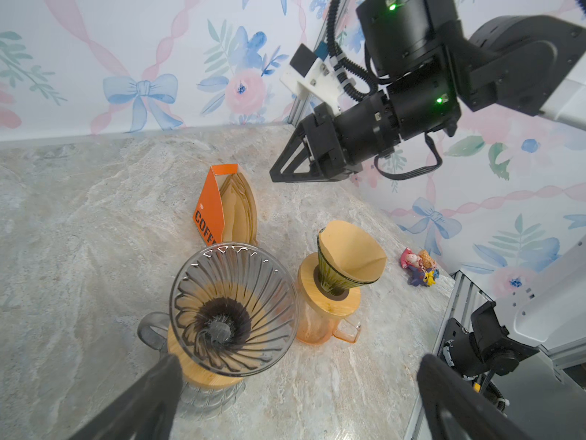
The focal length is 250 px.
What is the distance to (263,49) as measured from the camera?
67.5 centimetres

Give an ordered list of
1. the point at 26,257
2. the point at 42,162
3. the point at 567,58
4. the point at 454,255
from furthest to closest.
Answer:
the point at 454,255 > the point at 42,162 > the point at 26,257 > the point at 567,58

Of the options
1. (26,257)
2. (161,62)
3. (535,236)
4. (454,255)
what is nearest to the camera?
(26,257)

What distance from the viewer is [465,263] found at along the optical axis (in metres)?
0.701

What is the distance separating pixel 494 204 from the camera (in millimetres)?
615

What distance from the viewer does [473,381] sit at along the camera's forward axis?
0.460 meters

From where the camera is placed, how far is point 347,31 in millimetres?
742

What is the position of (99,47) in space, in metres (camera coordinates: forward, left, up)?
(0.445, 0.332, 0.279)

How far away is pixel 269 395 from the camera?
1.079 feet

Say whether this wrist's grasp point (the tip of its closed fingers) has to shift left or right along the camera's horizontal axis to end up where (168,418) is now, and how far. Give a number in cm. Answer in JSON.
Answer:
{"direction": "left", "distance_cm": 4.6}

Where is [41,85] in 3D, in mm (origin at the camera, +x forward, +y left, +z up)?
(427, 412, 206)

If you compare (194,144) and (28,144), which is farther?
(194,144)

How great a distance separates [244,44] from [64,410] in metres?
0.705

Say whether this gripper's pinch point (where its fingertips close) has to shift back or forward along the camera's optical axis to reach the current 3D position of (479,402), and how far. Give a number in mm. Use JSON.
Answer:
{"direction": "back", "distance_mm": 29}

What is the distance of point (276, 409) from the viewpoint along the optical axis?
321mm

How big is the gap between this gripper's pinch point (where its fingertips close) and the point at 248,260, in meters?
0.167

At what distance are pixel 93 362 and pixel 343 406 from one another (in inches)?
12.88

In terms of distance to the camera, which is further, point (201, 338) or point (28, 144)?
point (28, 144)

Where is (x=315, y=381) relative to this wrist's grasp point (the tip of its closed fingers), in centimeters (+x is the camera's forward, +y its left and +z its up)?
(26.9, -3.2, -17.4)

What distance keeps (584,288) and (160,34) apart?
0.784 meters

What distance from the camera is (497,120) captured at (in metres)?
0.566

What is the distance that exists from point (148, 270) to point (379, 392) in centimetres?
40.4

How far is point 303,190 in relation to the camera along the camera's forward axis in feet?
2.176

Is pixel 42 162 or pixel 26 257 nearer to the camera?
pixel 26 257

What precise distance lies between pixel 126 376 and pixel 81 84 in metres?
0.470

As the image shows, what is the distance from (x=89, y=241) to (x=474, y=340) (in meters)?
0.659

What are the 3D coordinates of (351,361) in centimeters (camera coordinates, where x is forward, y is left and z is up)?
(40.4, -9.9, -22.2)
